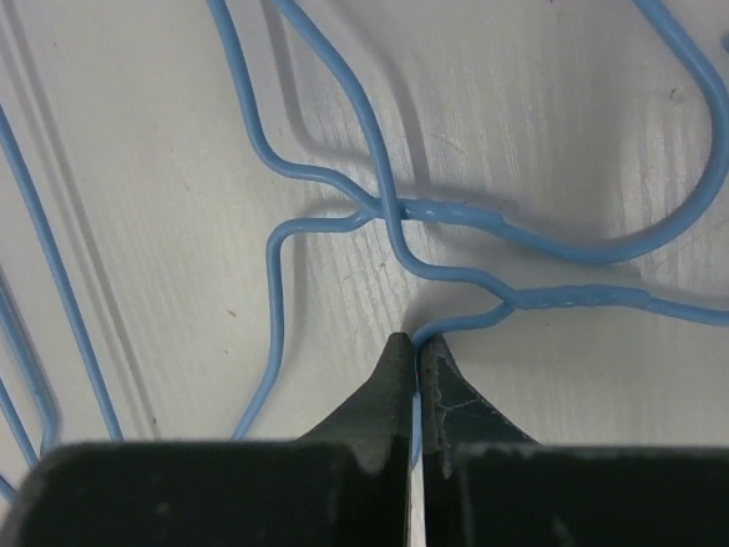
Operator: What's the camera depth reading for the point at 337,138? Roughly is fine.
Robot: 14cm
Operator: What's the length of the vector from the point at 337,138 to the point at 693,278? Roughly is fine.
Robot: 9cm
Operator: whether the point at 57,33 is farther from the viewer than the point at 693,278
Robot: yes
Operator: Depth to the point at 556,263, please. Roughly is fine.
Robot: 13cm
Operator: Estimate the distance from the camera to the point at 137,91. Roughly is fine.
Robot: 15cm
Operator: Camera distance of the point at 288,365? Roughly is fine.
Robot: 17cm
